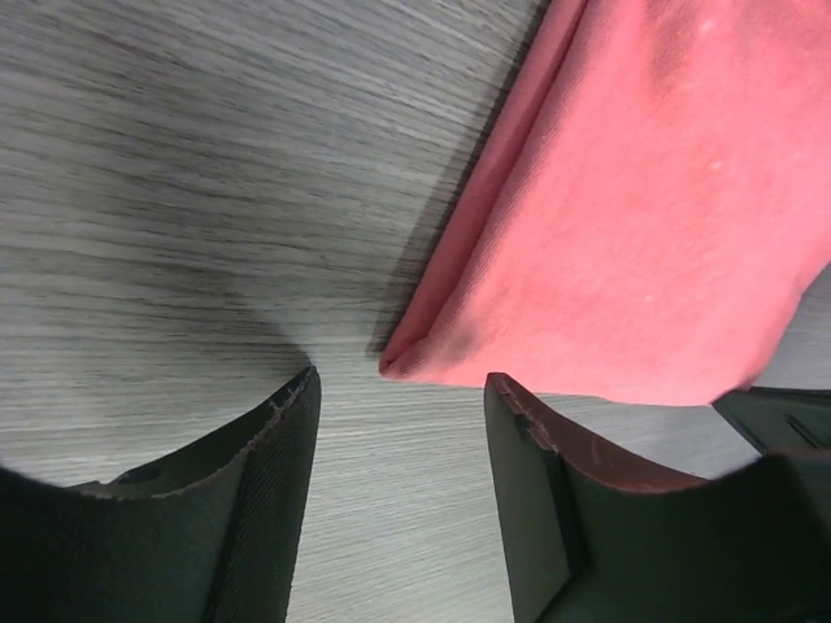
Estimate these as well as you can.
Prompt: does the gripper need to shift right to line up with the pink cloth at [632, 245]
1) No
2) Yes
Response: 2

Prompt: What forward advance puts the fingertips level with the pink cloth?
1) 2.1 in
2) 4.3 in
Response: 1

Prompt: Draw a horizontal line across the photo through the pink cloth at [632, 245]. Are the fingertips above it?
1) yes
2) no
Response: 2

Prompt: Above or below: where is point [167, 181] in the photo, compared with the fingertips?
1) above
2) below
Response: 1

